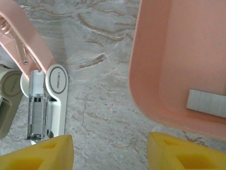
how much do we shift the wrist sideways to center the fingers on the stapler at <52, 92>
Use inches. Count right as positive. -1.6
